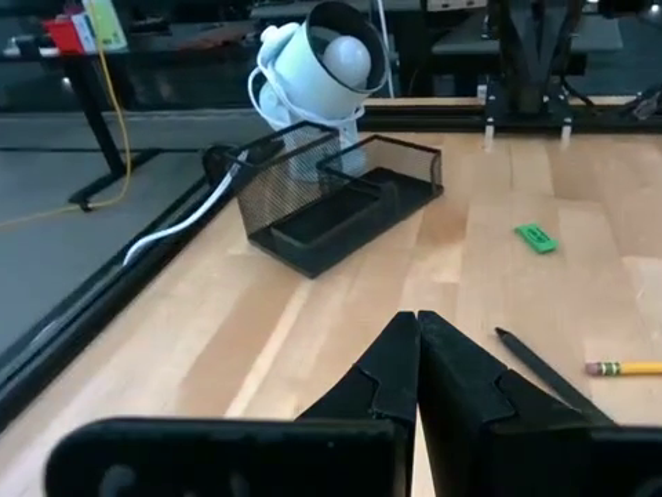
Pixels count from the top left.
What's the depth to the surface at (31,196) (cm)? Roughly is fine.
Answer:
281
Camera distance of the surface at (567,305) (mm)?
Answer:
338
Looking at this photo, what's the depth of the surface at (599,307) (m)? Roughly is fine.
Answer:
0.33
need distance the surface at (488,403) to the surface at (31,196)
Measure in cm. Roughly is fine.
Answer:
329
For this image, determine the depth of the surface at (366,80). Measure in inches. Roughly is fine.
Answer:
21
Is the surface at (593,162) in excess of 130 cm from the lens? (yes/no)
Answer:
No.
